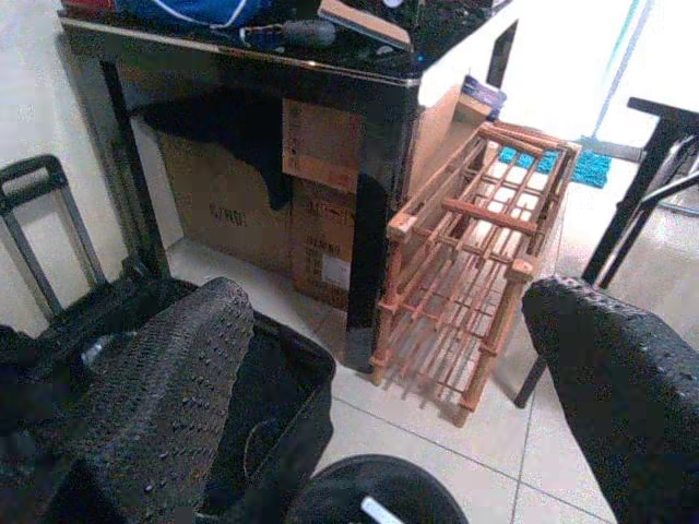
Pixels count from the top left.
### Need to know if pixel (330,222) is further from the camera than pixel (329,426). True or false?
true

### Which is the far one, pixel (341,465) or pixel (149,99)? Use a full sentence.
Between pixel (149,99) and pixel (341,465), the one that lies farther from the camera is pixel (149,99).

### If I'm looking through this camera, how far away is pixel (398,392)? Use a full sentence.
Along the camera's viewing axis, pixel (398,392) is 0.955 m out.

